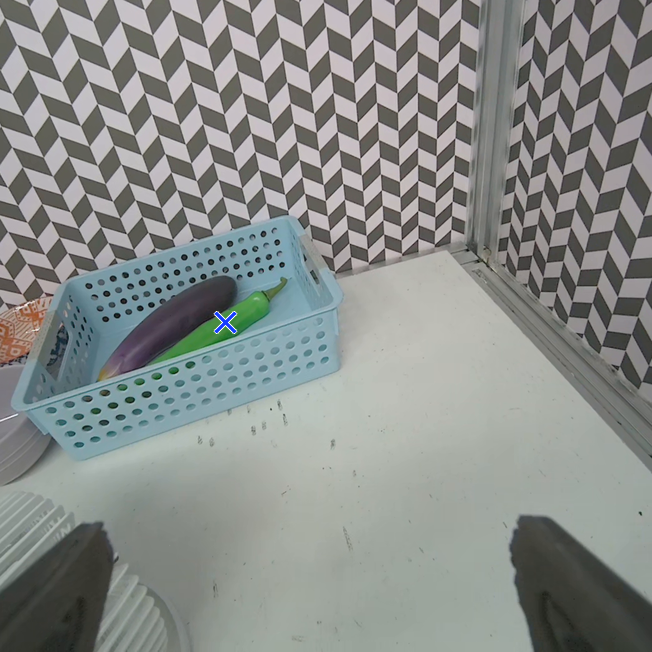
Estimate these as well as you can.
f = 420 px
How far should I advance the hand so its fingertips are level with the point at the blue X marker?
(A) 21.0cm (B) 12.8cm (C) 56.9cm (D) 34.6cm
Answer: (D)
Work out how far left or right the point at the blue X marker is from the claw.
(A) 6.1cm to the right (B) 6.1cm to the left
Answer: (B)
